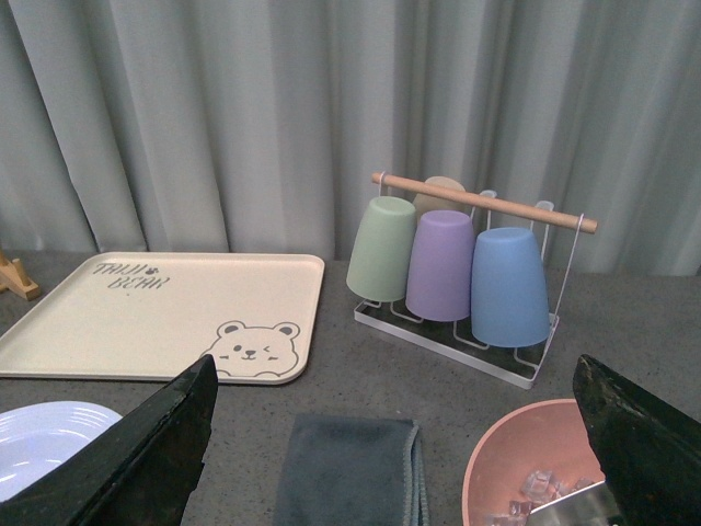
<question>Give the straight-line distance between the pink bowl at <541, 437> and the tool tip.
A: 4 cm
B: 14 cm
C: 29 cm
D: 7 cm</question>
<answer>C</answer>
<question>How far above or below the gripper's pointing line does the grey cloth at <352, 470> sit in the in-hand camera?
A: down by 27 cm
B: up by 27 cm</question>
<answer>A</answer>
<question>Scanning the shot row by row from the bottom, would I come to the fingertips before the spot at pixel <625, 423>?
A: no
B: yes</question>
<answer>A</answer>
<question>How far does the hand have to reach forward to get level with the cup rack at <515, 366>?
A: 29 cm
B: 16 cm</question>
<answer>A</answer>
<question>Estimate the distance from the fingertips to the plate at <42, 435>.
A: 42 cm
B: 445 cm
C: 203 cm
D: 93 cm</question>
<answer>A</answer>
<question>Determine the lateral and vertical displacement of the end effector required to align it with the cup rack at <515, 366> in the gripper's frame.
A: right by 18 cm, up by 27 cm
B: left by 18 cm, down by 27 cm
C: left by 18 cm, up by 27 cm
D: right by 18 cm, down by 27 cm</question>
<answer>D</answer>
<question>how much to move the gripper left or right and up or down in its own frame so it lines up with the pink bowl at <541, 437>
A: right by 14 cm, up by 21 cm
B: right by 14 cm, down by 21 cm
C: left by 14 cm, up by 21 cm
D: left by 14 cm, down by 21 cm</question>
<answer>B</answer>
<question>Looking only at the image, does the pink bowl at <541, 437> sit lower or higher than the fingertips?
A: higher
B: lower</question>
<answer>B</answer>
